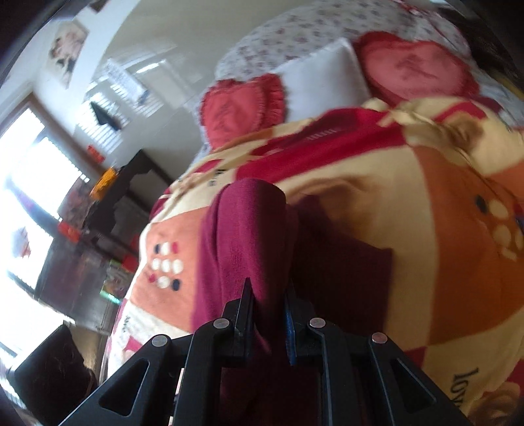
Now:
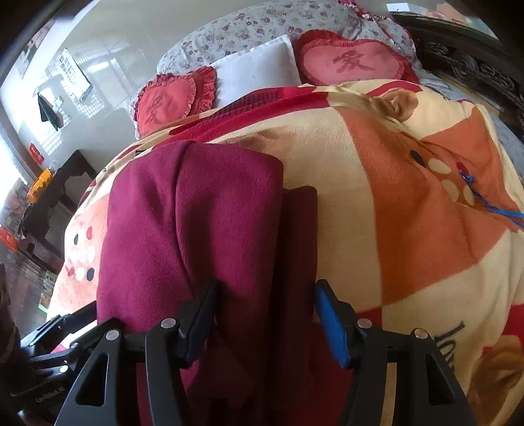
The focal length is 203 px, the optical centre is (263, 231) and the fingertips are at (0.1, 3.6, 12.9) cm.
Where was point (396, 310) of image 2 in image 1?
[436, 351]
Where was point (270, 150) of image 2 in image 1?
[358, 204]
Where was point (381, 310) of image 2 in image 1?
[425, 349]
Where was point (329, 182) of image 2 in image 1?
[407, 243]
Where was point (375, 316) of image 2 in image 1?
[421, 353]
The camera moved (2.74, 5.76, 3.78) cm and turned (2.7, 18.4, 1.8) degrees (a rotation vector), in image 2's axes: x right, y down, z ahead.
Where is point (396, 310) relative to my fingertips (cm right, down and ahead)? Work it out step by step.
Match in image 1: (436, 351)
Lens distortion: too large to triangulate
Depth ≈ 11.4 cm
Right of the camera ≈ 9.5 cm
Down from the camera ≈ 5.6 cm
From the fingertips = (right, down, depth) − fingertips = (9.5, 5.6, 11.4) − (0.1, 3.6, 12.9) = (9.4, 2.0, -1.5) cm
Between the fingers? no
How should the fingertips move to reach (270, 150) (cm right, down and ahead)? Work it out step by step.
Match in image 1: (358, 204)
Lens distortion: small
Without the rotation = (358, 204) rotated by (-2.7, -18.4, -1.8) degrees = (286, 214)
Shift in y = 214 − 150 = 64 px
Pixels from centre = 214 − 231 = -17 px
Depth = (focal length × move down − pixels from centre × move ahead) ÷ shift = (203 × 5.76 − (-17) × 3.78) ÷ 64 = (1169.28 − (-64.26)) ÷ 64 = 1233.54 ÷ 64 = 19.3 cm
Right of the camera ≈ 0.7 cm
Down from the camera ≈ -8.2 cm
From the fingertips = (right, down, depth) − fingertips = (0.7, -8.2, 19.3) − (0.1, 3.6, 12.9) = (0.6, -11.8, 6.4) cm
Between the fingers? no
